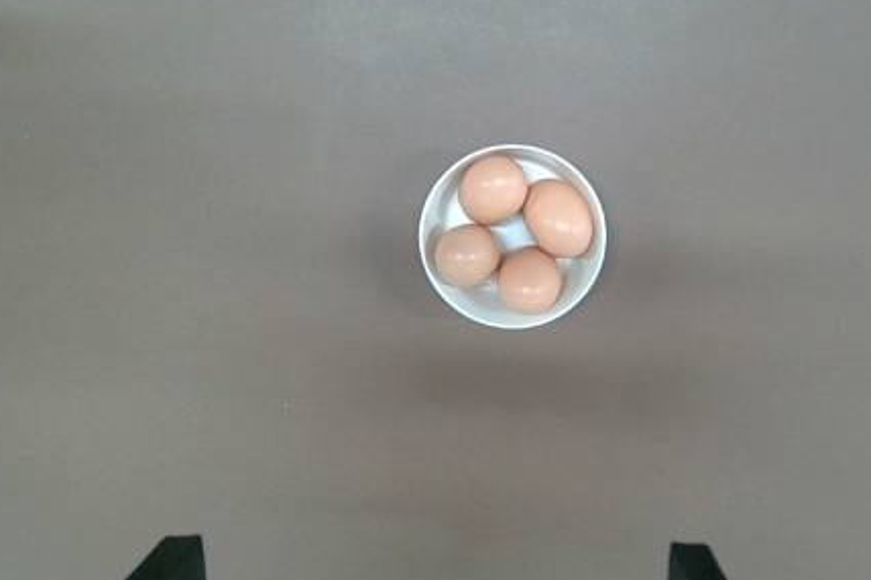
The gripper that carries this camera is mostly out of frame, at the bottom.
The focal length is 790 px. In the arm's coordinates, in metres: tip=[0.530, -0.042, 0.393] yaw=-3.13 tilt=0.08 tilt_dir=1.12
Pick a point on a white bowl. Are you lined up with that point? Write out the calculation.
White bowl: pixel (479, 304)
Where the gripper would land: (493, 261)
Offset right in the image ≈ -0.009 m
Offset up in the image ≈ -0.030 m
Image right, in the arm's axes = (cos(yaw), sin(yaw)) = (cos(-3.13), sin(-3.13)) = (-1.000, -0.012)
Image up, in the arm's axes = (-sin(yaw), cos(yaw)) = (0.012, -1.000)
Move = offset right × image right + offset up × image up = -0.009 × (-1.000, -0.012) + (-0.030) × (0.012, -1.000) = (0.009, 0.030) m
New position = tip + move = (0.530, -0.042) + (0.009, 0.030) = (0.539, -0.012) m
Length of the move = √(0.009² + 0.030²) = 0.031 m
Lined up (within 0.02 m)? 0.031 ≥ 0.02, so no
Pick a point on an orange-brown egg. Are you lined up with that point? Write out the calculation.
Orange-brown egg: pixel (528, 273)
Where the gripper would land: (493, 261)
Offset right in the image ≈ 0.023 m
Offset up in the image ≈ -0.008 m
Image right, in the arm's axes = (cos(yaw), sin(yaw)) = (cos(-3.13), sin(-3.13)) = (-1.000, -0.012)
Image up, in the arm's axes = (-sin(yaw), cos(yaw)) = (0.012, -1.000)
Move = offset right × image right + offset up × image up = 0.023 × (-1.000, -0.012) + (-0.008) × (0.012, -1.000) = (-0.023, 0.008) m
New position = tip + move = (0.530, -0.042) + (-0.023, 0.008) = (0.507, -0.034) m
Length of the move = √((-0.023)² + 0.008²) = 0.024 m
Lined up (within 0.02 m)? 0.024 ≥ 0.02, so no
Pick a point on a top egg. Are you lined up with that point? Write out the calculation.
Top egg: pixel (493, 188)
Where the gripper would land: (493, 261)
Offset right in the image ≈ 0.002 m
Offset up in the image ≈ 0.047 m
Image right, in the arm's axes = (cos(yaw), sin(yaw)) = (cos(-3.13), sin(-3.13)) = (-1.000, -0.012)
Image up, in the arm's axes = (-sin(yaw), cos(yaw)) = (0.012, -1.000)
Move = offset right × image right + offset up × image up = 0.002 × (-1.000, -0.012) + 0.047 × (0.012, -1.000) = (-0.001, -0.047) m
New position = tip + move = (0.530, -0.042) + (-0.001, -0.047) = (0.529, -0.089) m
Length of the move = √((-0.001)² + (-0.047)²) = 0.047 m
Lined up (within 0.02 m)? 0.047 ≥ 0.02, so no
